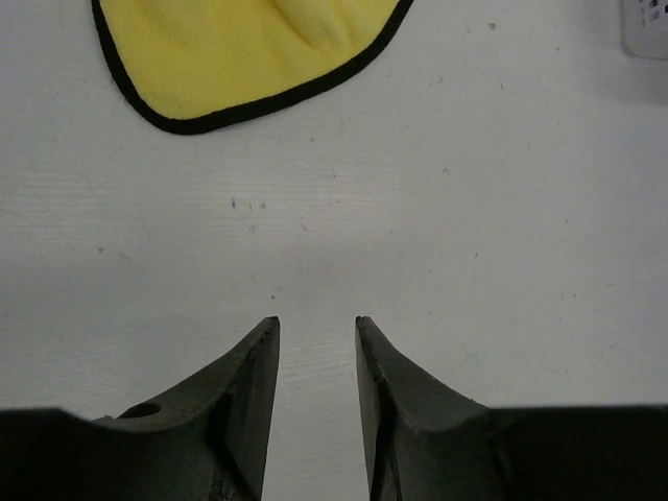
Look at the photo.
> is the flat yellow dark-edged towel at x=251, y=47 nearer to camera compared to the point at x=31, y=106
No.
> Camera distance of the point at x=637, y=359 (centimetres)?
39
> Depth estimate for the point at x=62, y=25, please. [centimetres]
22
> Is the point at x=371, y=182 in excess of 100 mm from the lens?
Yes.
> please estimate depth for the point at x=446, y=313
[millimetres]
309
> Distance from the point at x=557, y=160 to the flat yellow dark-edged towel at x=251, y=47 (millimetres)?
266
